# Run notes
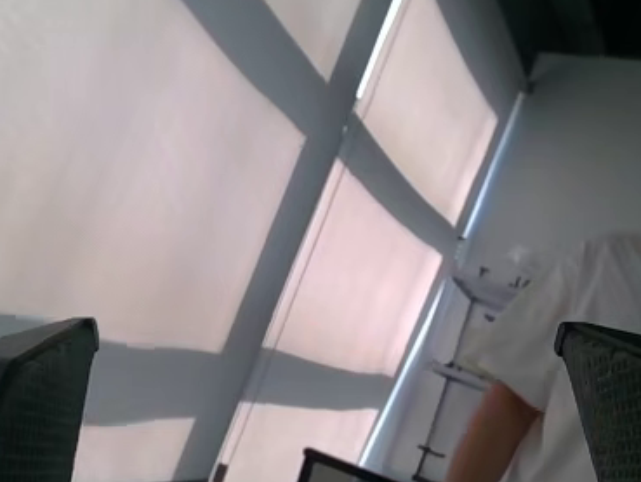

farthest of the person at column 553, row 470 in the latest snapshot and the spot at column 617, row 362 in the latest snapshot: person at column 553, row 470 in the latest snapshot
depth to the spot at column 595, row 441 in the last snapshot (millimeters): 98
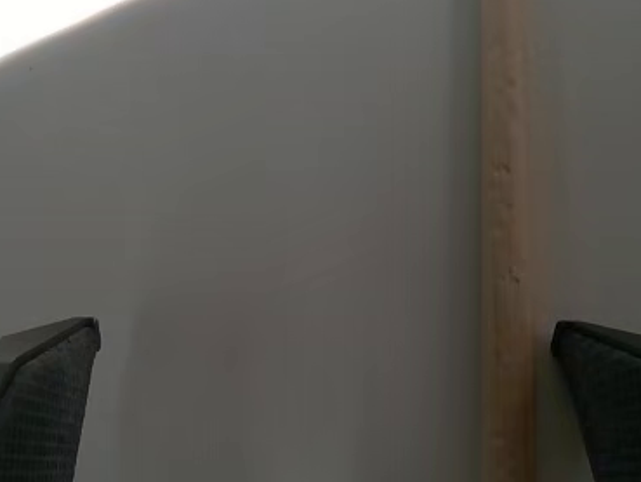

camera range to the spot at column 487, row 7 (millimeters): 124
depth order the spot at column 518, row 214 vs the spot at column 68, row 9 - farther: spot at column 68, row 9
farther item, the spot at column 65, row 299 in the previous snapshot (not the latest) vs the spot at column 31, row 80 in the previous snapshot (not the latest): spot at column 65, row 299 in the previous snapshot (not the latest)
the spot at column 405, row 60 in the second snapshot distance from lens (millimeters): 125
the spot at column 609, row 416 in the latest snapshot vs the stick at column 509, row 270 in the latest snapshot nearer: spot at column 609, row 416 in the latest snapshot
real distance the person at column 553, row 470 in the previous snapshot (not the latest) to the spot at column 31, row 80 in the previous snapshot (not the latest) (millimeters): 988
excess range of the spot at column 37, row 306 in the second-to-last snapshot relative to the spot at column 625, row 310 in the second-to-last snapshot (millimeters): 218
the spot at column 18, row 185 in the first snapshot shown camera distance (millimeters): 1120
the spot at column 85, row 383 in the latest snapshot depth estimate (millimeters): 93
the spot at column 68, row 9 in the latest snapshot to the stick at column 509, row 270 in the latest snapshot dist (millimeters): 105
